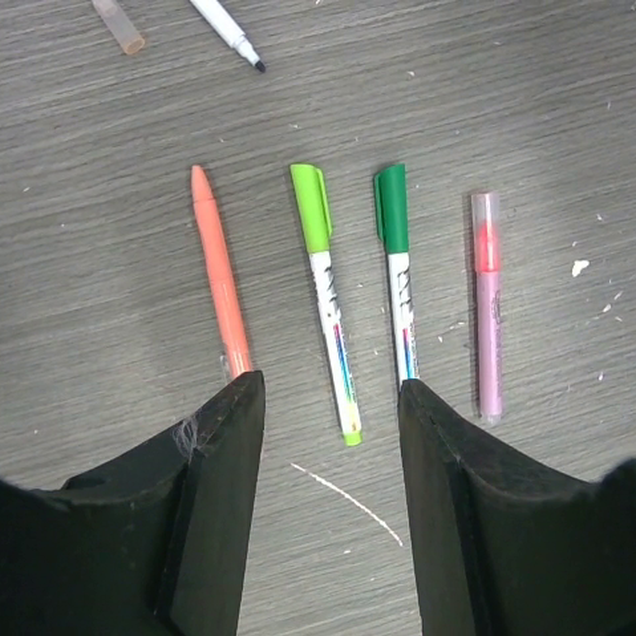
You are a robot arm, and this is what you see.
Question: how far is the orange pen at 219,271 away from the gripper tips
Answer in metres. Use a full sentence.
Answer: Measured from the fingertips, the orange pen at 219,271 is 0.115 m away.

Question: i need the depth for the dark green cap at 391,182
Answer in metres. Use a full sentence.
Answer: In this image, the depth of the dark green cap at 391,182 is roughly 0.245 m.

Question: Along the approach vector, what's the offset from the TCP to the light green cap at 308,179 in metres? Use a full sentence.
Answer: The fingertips would draw level with the light green cap at 308,179 after a forward move of 0.121 m.

Question: hmm, the light green cap at 308,179... left of my hand or right? Use a full sentence.
Answer: Relative to my fingers, the light green cap at 308,179 is on my left.

Question: Please say if the dark green cap at 391,182 is on the left or right of the tool. Use a full sentence.
Answer: In this image, the dark green cap at 391,182 sits on the gripper's right.

